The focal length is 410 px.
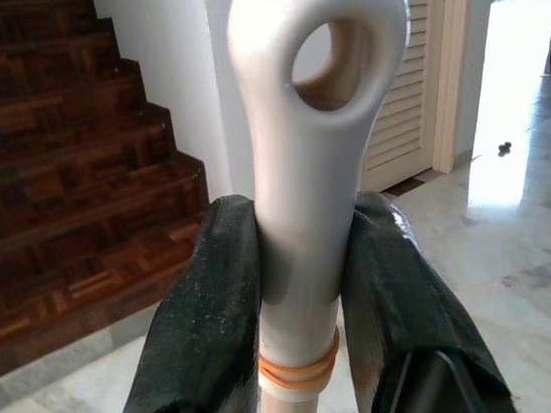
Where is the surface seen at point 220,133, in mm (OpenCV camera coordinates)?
(-148, -199, 1101)

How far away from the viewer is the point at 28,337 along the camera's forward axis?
94.5cm

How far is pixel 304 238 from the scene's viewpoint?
0.261 feet

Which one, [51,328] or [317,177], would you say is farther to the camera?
[51,328]

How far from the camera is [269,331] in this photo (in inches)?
3.87

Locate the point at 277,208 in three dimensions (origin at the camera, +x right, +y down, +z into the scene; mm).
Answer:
(0, 0, 77)

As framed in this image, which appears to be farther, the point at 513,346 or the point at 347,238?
the point at 513,346

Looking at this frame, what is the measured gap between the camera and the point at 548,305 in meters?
1.124

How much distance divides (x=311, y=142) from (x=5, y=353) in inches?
43.53

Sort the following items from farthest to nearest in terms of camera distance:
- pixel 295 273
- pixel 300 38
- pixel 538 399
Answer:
pixel 538 399, pixel 295 273, pixel 300 38

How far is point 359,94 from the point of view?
0.067 m

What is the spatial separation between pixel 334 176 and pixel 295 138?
11 mm

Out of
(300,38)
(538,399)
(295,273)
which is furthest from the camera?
(538,399)

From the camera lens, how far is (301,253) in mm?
81

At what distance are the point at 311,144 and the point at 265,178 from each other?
0.012 meters

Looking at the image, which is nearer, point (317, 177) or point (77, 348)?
point (317, 177)

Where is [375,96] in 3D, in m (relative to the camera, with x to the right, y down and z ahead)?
(0.017, -0.018, 0.068)

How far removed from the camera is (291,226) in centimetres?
7.8

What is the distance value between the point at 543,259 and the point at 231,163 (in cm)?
102.0

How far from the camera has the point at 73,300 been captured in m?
1.033

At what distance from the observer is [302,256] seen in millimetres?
82

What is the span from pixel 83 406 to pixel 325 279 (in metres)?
1.080
